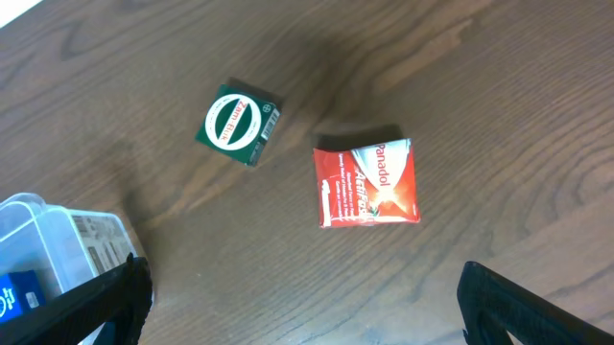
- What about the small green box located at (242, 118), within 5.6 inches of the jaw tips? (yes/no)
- no
